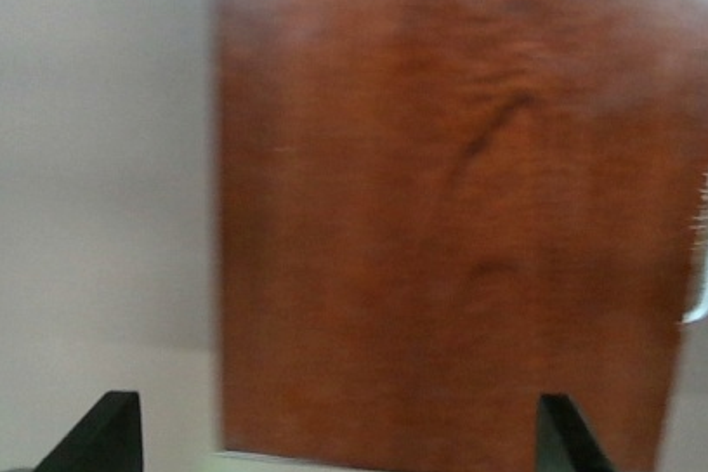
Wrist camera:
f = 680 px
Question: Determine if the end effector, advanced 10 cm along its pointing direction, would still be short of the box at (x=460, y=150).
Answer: Yes

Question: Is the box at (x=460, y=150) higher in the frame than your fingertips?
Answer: Yes

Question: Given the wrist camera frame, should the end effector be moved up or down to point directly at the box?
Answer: Up

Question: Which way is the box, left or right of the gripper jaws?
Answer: Right

